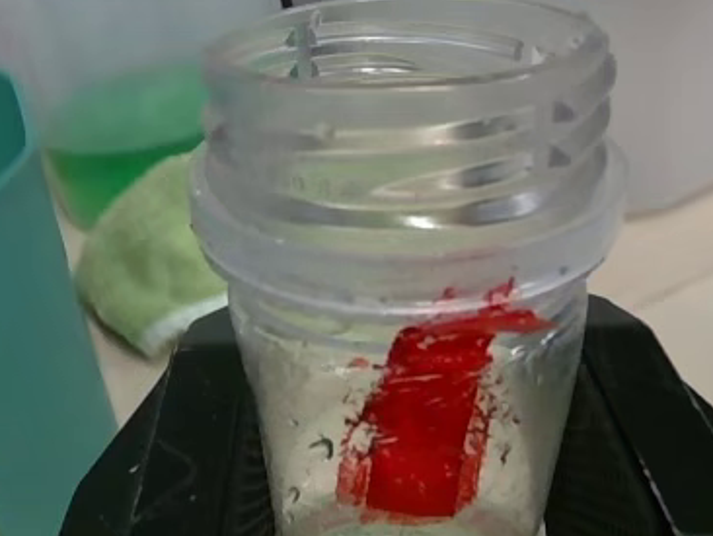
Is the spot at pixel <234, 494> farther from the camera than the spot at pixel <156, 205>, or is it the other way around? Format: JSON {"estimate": "spot at pixel <156, 205>"}
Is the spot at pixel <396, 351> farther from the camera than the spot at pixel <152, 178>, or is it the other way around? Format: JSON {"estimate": "spot at pixel <152, 178>"}
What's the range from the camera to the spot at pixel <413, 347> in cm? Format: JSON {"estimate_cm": 6.3}
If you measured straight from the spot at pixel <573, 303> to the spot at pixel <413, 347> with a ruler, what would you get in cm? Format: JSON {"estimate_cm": 1.6}
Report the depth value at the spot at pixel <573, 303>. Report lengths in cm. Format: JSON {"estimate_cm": 6.9}
